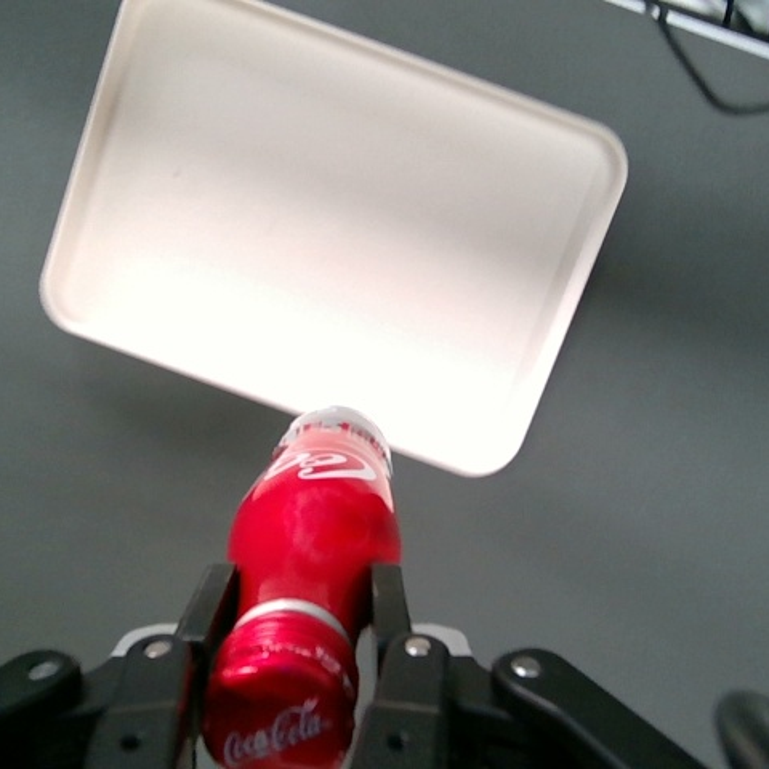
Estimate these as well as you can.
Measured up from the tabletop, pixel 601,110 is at 0 mm.
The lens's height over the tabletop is 470 mm.
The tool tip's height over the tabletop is 323 mm.
